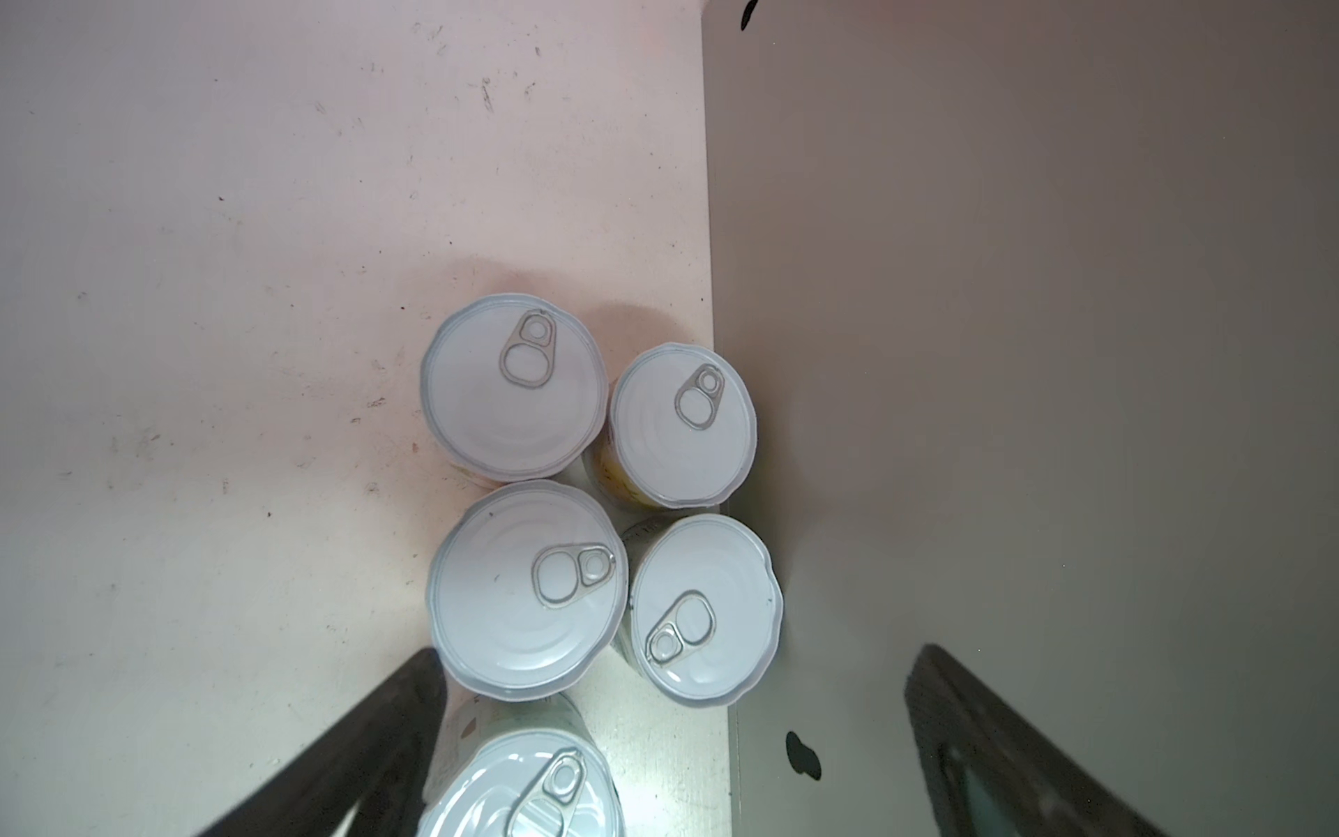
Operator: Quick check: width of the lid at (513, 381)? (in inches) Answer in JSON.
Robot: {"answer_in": 2.9}
